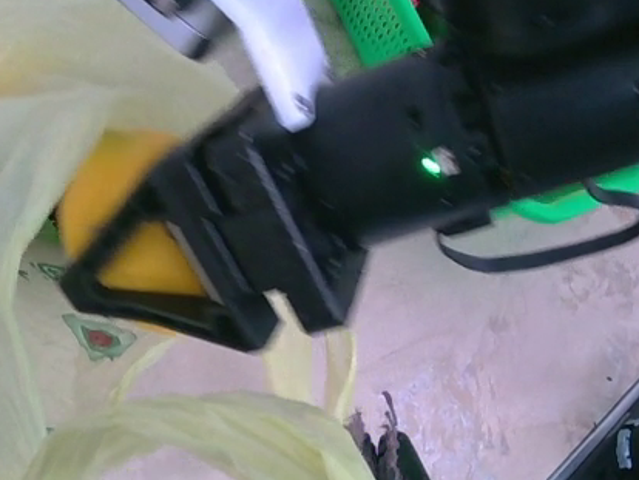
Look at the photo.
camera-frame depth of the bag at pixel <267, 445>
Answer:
Roughly 86mm from the viewpoint.
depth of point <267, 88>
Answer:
Roughly 176mm from the viewpoint.
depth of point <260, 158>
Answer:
Roughly 163mm from the viewpoint.
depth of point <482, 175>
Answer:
Roughly 170mm from the viewpoint.
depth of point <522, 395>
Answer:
Roughly 480mm from the viewpoint.
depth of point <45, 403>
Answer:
Roughly 315mm from the viewpoint.
